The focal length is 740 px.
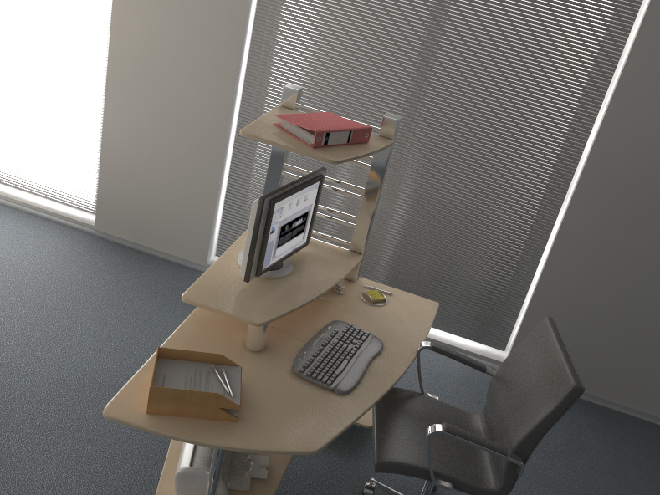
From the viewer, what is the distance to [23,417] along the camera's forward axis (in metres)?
3.37

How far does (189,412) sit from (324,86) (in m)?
2.31

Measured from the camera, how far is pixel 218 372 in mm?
2659

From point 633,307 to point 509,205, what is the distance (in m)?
0.91

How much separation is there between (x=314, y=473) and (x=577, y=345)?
1.86m

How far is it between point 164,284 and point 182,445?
186 cm

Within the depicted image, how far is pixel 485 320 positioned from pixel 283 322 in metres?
1.79

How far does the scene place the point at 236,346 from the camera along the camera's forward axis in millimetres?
2941

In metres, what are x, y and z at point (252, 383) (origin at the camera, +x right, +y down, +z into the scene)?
(-0.29, 0.51, 2.76)

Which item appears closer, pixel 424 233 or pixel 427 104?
pixel 427 104

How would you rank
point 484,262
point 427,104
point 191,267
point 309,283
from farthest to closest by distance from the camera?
point 191,267 → point 484,262 → point 427,104 → point 309,283

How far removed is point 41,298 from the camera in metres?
4.20

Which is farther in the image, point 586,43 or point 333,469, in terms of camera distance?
point 586,43

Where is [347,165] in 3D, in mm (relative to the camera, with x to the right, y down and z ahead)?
(104, -480, 4379)

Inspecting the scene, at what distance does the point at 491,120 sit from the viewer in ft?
13.3

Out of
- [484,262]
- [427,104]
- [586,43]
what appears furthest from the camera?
[484,262]

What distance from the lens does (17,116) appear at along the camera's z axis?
4855 millimetres

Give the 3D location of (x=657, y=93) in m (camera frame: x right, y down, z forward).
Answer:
(1.65, -0.78, 3.71)

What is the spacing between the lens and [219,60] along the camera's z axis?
14.0 ft

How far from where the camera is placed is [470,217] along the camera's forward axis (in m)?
4.30

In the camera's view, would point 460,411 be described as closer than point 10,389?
Yes

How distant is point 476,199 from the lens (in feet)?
13.9

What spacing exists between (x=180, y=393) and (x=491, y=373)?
4.62ft
